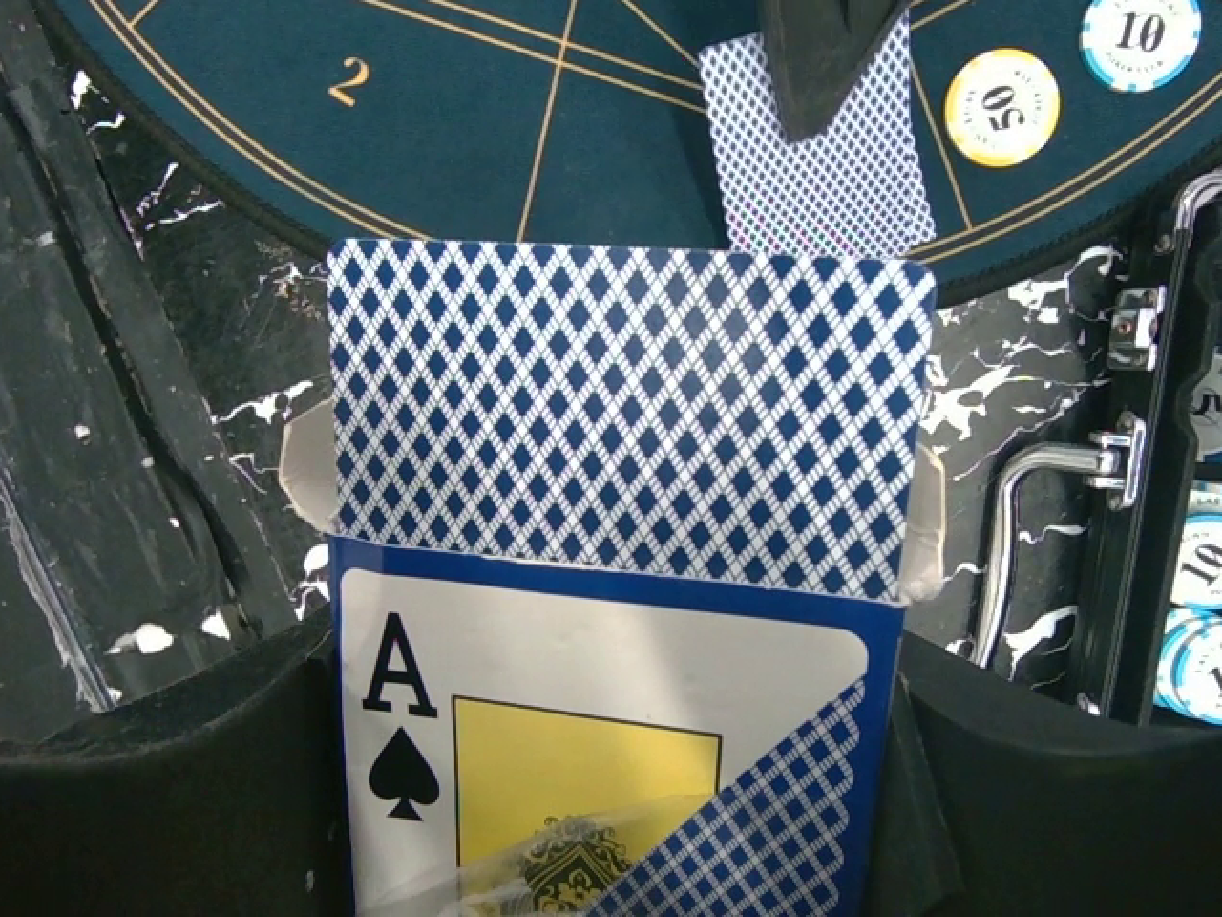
Input: distance from camera to the playing card at [821, 191]?
Output: Its depth is about 11.9 inches.
Input: Jaw opening for the yellow chip at [1001, 109]?
Output: It measures about 1.6 inches.
